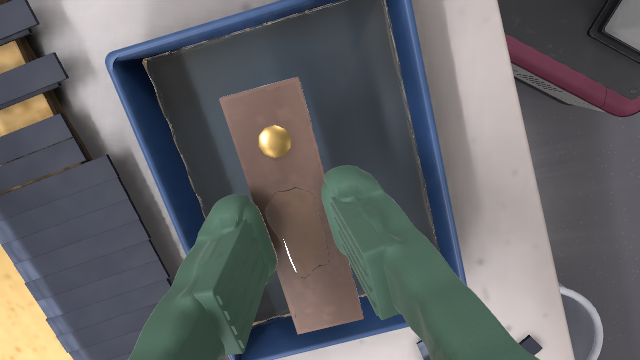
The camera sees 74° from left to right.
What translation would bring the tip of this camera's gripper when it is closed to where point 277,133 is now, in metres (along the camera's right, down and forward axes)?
(-0.006, -0.027, -0.009)

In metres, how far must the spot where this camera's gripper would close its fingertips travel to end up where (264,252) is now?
0.01

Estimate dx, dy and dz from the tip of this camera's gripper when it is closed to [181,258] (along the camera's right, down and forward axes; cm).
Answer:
(-5.6, 2.3, 5.7)

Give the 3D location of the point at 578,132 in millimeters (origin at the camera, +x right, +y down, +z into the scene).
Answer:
(577, -106, 946)

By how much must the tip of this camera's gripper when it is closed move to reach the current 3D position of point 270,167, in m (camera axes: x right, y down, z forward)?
(-0.008, -0.017, -0.005)

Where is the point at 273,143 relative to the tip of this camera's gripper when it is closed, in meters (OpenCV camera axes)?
(-0.007, -0.024, -0.008)

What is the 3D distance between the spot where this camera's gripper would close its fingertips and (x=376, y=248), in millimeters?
44

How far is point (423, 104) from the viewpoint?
0.14 metres

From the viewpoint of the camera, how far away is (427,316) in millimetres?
78

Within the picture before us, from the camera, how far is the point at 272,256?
0.13 m

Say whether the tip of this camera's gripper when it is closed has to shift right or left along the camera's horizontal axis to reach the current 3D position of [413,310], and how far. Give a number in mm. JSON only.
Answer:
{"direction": "right", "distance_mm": 26}

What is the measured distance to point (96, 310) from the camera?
18.8 cm

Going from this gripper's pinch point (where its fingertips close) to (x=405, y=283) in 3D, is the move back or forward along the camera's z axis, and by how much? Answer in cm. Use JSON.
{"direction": "back", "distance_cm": 4.7}

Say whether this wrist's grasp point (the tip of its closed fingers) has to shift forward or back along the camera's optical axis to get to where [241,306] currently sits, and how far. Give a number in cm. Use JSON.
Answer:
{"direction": "back", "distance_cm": 2.7}

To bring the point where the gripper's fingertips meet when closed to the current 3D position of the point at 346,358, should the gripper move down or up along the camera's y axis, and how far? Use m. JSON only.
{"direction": "down", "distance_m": 0.076}

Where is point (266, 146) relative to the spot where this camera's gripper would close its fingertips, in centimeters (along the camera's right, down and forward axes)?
(-0.9, -2.3, -0.7)

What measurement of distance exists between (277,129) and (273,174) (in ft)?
0.05

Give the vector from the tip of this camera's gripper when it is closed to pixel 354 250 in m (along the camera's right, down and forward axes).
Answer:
(0.015, 0.004, -0.032)
